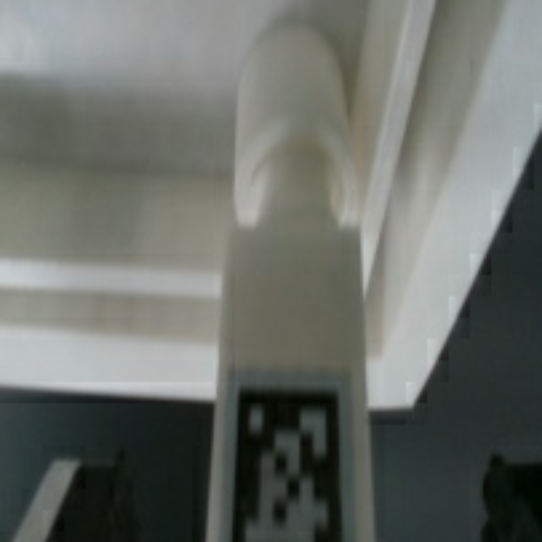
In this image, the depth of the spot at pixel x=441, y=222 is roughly 0.120 m.
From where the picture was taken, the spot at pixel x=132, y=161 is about 0.139 m away.
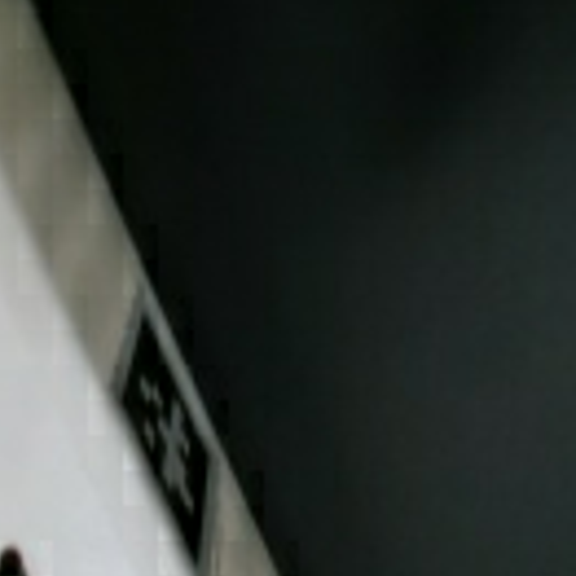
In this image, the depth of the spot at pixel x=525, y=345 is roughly 0.131 m.
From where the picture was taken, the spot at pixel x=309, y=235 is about 0.125 m away.
